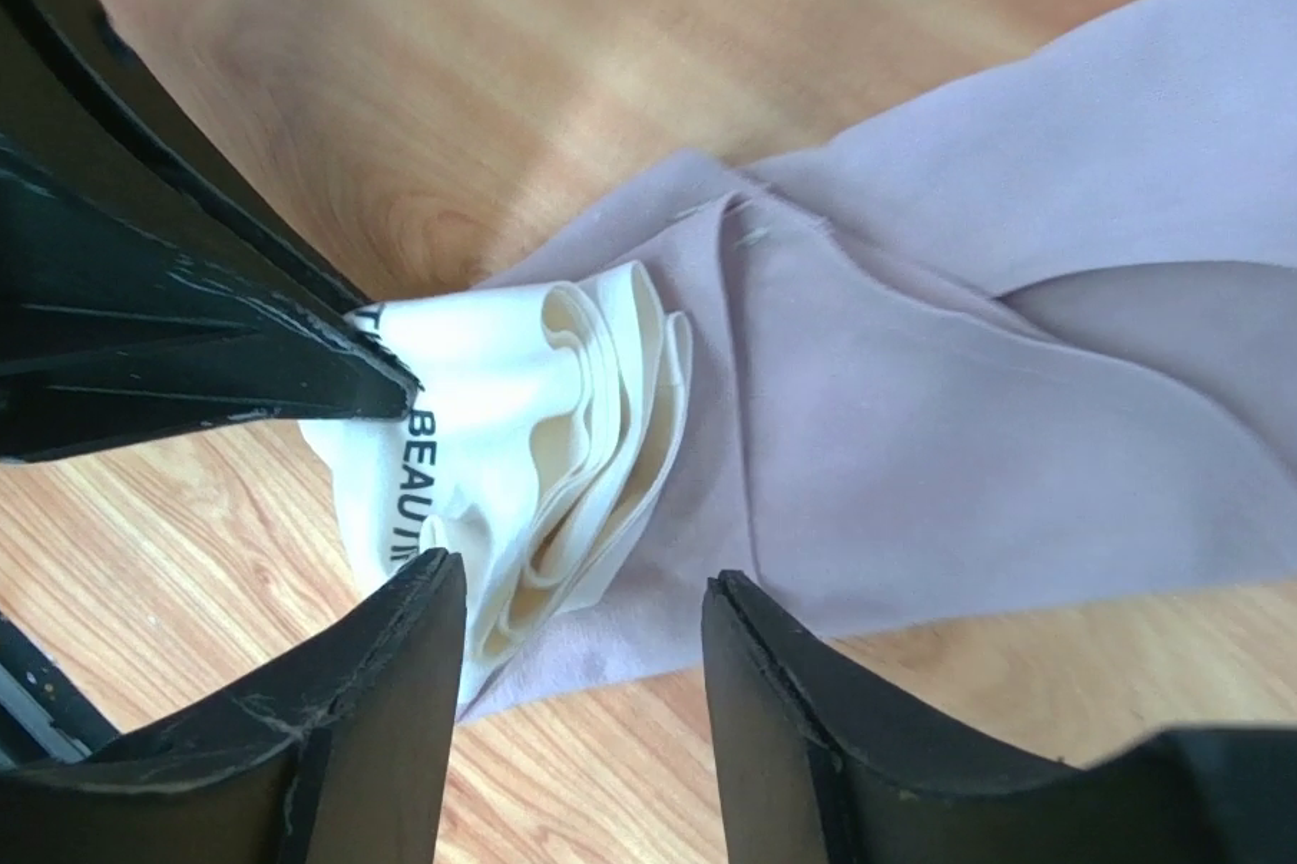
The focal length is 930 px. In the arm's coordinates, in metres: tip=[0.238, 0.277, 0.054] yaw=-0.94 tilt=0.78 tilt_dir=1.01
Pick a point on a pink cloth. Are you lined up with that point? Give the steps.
Pink cloth: at (1101, 305)
Going straight down, the gripper lands at: (625, 549)
Error right in the image ~ 0.078 m
Error up in the image ~ 0.044 m
Image right, in the arm's axes = (cos(yaw), sin(yaw)) = (cos(-0.94), sin(-0.94)) = (0.590, -0.808)
Image up, in the arm's axes = (-sin(yaw), cos(yaw)) = (0.808, 0.590)
Move = error right * image right + error up * image up = 0.078 * (0.590, -0.808) + 0.044 * (0.808, 0.590) = (0.082, -0.037) m
New position = tip + move = (0.238, 0.277) + (0.082, -0.037) = (0.320, 0.240) m
Distance to move = sqrt(0.082**2 + (-0.037)**2) = 0.090 m
Lined up (within 0.02 m)? 0.090 >= 0.02, so no
